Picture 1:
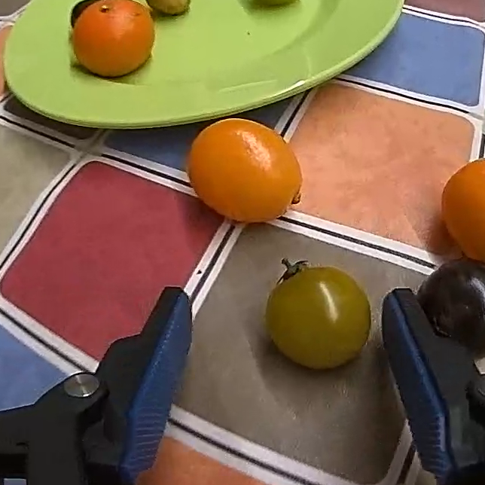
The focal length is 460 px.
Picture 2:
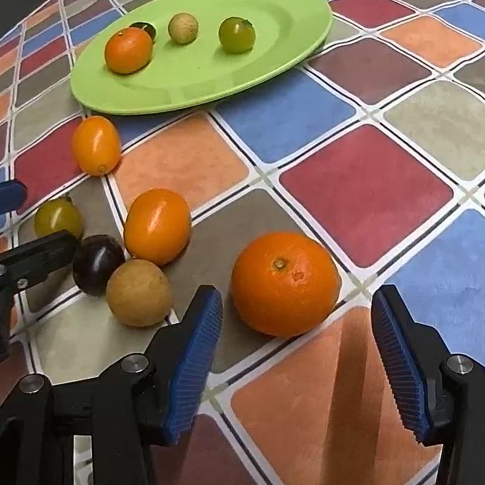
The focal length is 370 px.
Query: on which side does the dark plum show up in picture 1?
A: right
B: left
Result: A
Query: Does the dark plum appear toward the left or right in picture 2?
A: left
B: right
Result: A
